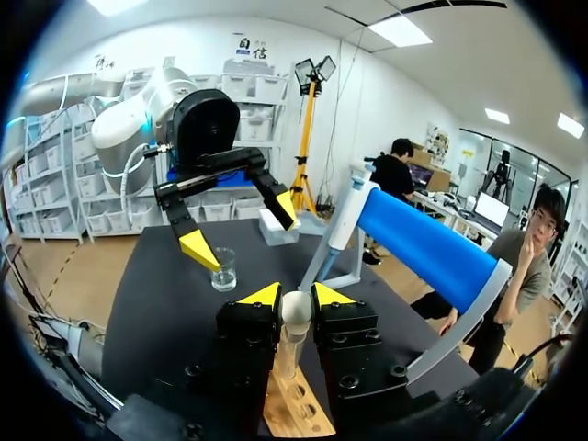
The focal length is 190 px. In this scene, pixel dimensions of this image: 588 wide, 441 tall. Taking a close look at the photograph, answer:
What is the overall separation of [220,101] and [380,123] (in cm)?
321.1

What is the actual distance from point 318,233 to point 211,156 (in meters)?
0.489

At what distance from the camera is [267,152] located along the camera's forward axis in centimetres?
223.2

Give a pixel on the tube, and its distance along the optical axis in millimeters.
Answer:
(289, 354), 137 millimeters

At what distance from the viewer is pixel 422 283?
1.523m

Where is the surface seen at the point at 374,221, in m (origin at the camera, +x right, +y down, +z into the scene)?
(0.116, 0.011, 0.279)

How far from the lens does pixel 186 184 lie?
0.174 meters

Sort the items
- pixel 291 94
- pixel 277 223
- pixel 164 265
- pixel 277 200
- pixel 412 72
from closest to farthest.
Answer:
pixel 277 200 → pixel 164 265 → pixel 277 223 → pixel 291 94 → pixel 412 72

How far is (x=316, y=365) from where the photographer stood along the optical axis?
259mm

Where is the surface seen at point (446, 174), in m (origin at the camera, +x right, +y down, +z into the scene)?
(2.602, -0.713, 2.627)

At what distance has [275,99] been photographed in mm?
1578

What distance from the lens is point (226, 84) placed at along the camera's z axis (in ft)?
4.501

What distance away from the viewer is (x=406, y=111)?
2.759m

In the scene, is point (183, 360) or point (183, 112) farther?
point (183, 360)

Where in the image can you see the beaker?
(223, 270)

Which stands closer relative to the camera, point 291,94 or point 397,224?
point 397,224

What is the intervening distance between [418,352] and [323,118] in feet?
8.488

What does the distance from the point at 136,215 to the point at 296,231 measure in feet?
5.768

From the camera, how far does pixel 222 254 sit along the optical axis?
0.398 metres
